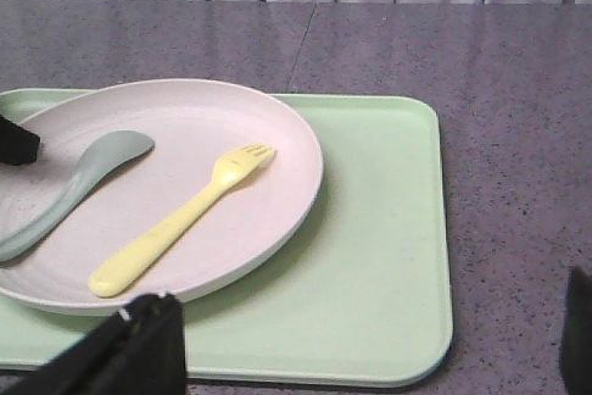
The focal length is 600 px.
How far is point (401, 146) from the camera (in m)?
0.453
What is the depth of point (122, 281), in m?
0.348
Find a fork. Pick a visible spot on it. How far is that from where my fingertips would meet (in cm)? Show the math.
Where the fingertips would meet: pixel (372, 332), depth ≈ 11.7 cm
Fork: pixel (126, 266), depth ≈ 35.7 cm
Forward = object depth − fingertip depth = 35.7 − 11.7 = 24.0 cm
Right of the fingertips ≈ -13.9 cm
Down from the fingertips ≈ 2.6 cm
Straight-line distance = √(forward² + right² + down²) = √(24.0² + (-13.9)² + 2.6²) = 27.9 cm
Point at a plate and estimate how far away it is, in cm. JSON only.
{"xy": [196, 120], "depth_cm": 47.0}
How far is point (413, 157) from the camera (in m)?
0.441
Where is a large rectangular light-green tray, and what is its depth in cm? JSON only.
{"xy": [348, 306], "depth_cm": 33.3}
